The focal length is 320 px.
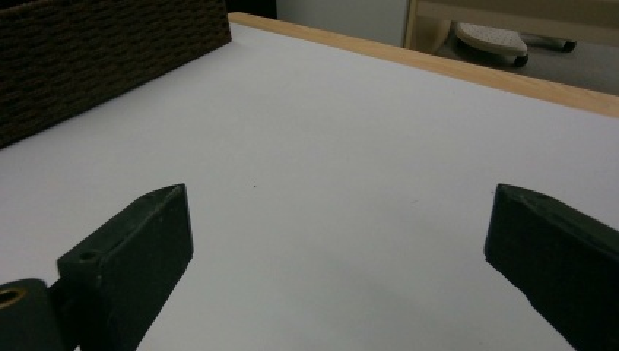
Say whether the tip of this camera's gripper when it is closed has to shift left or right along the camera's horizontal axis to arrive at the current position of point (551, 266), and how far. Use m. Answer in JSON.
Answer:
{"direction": "right", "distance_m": 0.050}

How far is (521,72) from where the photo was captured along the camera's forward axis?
1.429 m

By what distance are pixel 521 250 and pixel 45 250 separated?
0.313 meters

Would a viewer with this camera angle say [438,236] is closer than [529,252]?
No

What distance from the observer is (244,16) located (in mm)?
636

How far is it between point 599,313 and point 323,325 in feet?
0.501

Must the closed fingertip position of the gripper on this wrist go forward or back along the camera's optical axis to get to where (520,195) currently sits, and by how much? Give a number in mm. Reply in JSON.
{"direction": "back", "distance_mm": 29}

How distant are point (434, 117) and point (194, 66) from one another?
13.61 inches

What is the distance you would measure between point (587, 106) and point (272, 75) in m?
0.377

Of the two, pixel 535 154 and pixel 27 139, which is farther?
pixel 27 139

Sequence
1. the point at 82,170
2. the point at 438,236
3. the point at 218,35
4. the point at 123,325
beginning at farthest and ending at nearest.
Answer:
the point at 218,35 > the point at 82,170 > the point at 438,236 > the point at 123,325

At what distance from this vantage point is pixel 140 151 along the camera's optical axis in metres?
0.333

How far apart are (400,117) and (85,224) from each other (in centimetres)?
31.8

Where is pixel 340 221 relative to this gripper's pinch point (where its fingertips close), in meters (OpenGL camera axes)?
(0.017, -0.028, -0.140)

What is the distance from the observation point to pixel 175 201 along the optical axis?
0.082m

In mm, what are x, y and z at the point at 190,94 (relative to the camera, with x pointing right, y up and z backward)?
(-153, 107, -412)

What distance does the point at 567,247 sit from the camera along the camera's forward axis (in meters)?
0.071

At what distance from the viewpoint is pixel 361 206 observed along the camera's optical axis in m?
0.261

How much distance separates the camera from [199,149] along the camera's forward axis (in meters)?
0.328

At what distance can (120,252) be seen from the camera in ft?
0.205

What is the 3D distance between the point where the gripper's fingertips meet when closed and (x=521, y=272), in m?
0.059

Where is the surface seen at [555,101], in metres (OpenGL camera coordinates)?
(0.286, 0.086, -0.363)

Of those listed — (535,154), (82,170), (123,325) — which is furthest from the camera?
(82,170)

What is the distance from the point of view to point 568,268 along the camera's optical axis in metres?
0.072

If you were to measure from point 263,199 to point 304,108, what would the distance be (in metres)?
0.143

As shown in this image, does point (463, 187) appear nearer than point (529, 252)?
No

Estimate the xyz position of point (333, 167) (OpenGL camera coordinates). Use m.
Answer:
(0.024, 0.008, -0.298)
